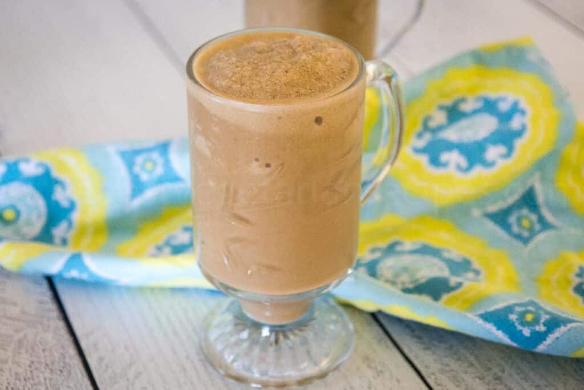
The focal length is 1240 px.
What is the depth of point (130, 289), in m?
0.580
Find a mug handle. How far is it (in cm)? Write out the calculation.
Location: (389, 124)
Opposite edges: (362, 203), (389, 65)
Size in the image = √((389 - 362)² + (203 - 65)²) = 141 px
Real size ≈ 6.1 cm
Distance from the camera = focal length × real size / size in the image = 1240 × 6.1 / 141 = 53.6 cm
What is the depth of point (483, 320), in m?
0.539
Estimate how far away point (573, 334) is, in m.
0.524
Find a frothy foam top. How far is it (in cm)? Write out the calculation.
Location: (275, 67)
Opposite edges: (194, 67), (357, 66)
Size in the image = √((357 - 194)² + (67 - 66)²) = 163 px
Real size ≈ 6.4 cm
Distance from the camera = focal length × real size / size in the image = 1240 × 6.4 / 163 = 48.7 cm
